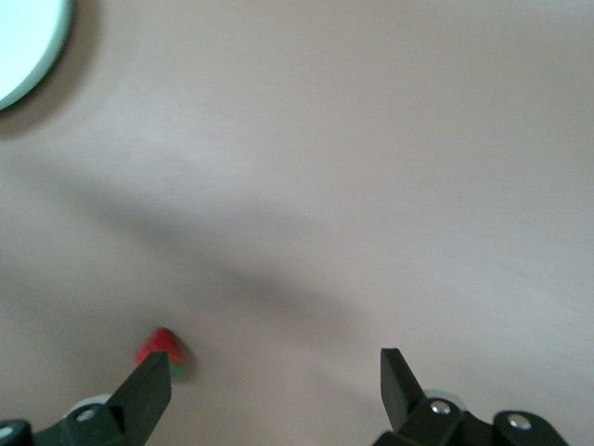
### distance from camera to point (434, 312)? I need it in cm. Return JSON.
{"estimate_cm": 24.0}

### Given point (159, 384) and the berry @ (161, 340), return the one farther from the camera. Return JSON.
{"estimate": "berry @ (161, 340)"}

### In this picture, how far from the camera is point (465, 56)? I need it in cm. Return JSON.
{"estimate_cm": 25.1}

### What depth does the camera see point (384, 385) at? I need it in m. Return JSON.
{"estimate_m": 0.141}

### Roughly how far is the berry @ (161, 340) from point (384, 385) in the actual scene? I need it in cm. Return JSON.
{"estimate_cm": 18.3}

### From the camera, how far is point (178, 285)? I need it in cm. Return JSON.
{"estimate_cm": 27.1}

